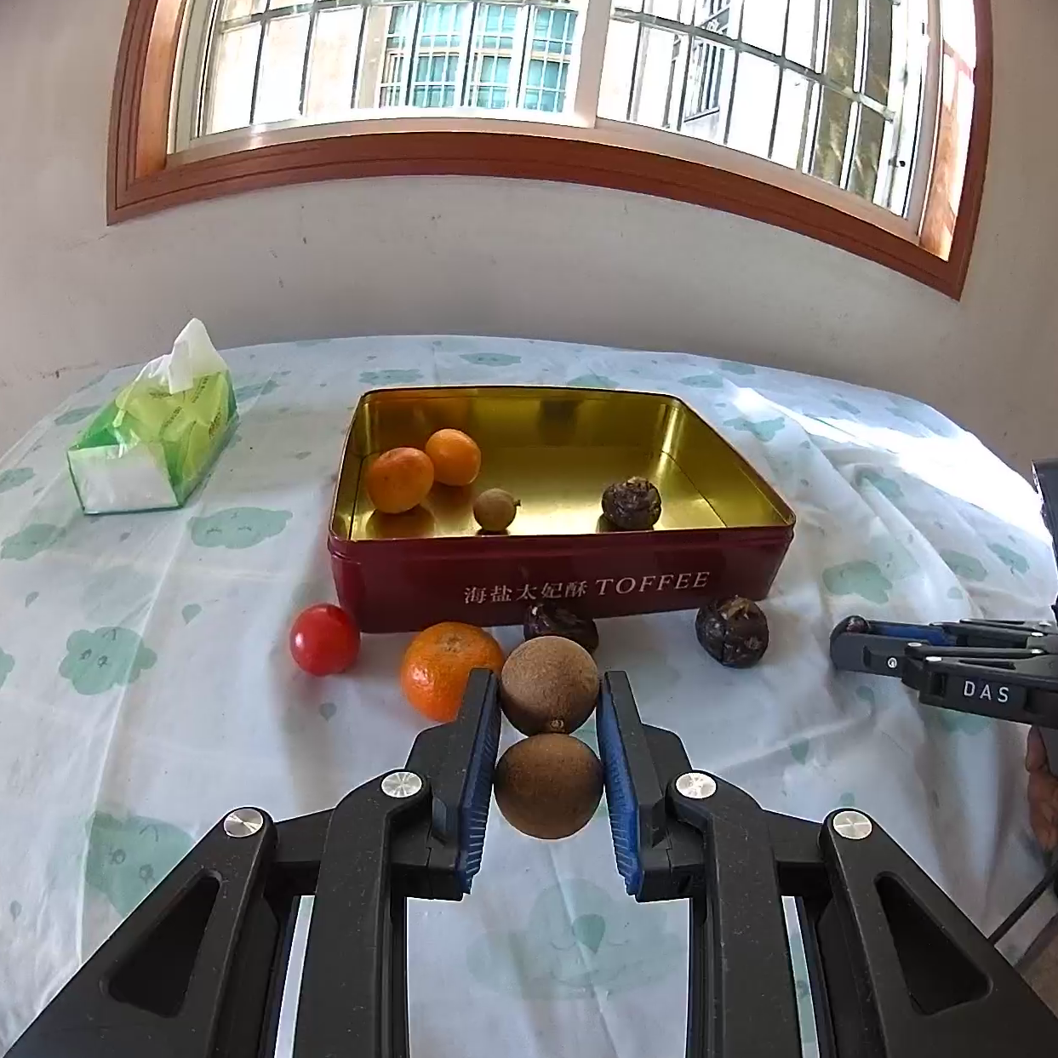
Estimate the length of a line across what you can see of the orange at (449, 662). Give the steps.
True size: about 4.0 cm
Edge pixels: (410, 702), (482, 630)
Size in pixels = sqrt((482 - 410)^2 + (702 - 630)^2) = 102 px
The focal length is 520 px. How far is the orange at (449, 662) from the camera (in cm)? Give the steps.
Distance = focal length * true size / size in pixels = 520 * 4.0 / 102 = 20.4 cm
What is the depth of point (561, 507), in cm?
33.3
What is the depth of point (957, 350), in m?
0.784
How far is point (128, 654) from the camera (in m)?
0.193
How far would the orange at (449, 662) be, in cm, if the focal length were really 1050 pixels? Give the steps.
Distance = focal length * true size / size in pixels = 1050 * 4.0 / 102 = 41.2 cm
